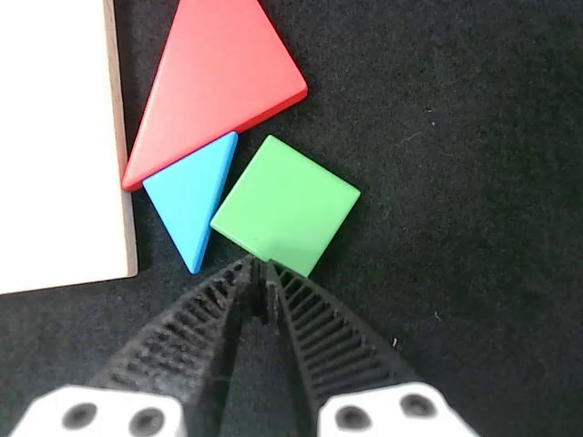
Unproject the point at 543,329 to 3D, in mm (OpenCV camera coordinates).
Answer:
(83, 38, 133)

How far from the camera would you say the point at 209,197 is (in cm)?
13.0

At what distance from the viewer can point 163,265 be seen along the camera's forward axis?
137 millimetres

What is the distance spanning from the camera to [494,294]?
0.135 m

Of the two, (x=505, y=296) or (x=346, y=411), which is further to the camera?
(x=505, y=296)

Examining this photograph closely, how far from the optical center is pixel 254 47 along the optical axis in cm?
13.4

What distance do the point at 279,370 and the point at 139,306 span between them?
0.050m

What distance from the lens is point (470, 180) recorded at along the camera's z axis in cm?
13.8

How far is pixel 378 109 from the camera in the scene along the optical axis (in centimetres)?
14.1

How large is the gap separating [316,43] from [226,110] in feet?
0.135

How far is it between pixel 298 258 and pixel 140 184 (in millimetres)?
55

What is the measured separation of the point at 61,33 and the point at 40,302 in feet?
0.298

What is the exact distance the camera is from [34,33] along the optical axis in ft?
0.455

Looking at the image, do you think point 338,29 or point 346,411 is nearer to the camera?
point 346,411

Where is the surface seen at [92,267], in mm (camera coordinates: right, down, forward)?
(-60, 17, 128)

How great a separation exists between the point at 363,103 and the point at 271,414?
0.107m

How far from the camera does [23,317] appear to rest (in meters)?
0.137

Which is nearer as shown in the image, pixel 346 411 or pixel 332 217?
pixel 346 411

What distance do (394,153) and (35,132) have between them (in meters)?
0.119

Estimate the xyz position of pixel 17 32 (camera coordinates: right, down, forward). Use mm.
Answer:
(-90, -60, 138)

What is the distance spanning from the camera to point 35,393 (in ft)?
0.443
